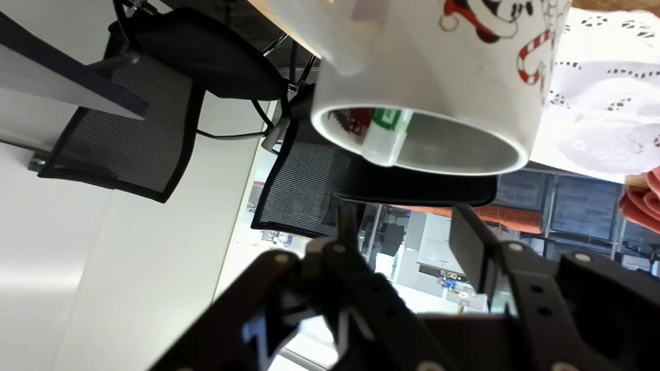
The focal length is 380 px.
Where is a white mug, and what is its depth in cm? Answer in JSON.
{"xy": [445, 58], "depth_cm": 12.1}
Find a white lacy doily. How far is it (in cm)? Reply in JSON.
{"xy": [604, 94], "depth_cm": 24.5}
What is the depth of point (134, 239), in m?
1.822
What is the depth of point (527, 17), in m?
0.126
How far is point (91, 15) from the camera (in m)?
1.418
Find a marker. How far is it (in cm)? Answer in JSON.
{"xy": [390, 120], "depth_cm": 19.1}
